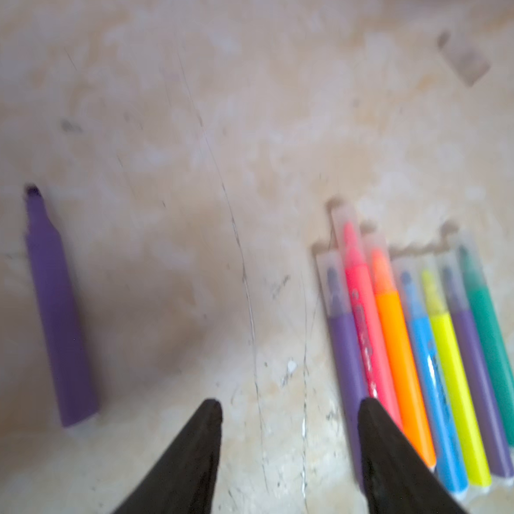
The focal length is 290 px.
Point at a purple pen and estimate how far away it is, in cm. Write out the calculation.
Location: (49, 269)
Opposite edges: (34, 185), (81, 420)
Apparent size = √((81 − 34)² + (420 − 185)²) = 240 px
Physical size ≈ 11.7 cm
Depth = focal length × physical size ÷ apparent size = 290 × 11.7 ÷ 240 = 14.1 cm
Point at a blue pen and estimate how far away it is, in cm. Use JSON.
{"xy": [450, 471], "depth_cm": 16.5}
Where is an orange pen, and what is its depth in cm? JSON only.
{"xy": [389, 307], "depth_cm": 17.6}
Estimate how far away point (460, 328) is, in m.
0.182
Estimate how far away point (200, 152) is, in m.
0.183
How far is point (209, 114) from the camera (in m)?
0.187
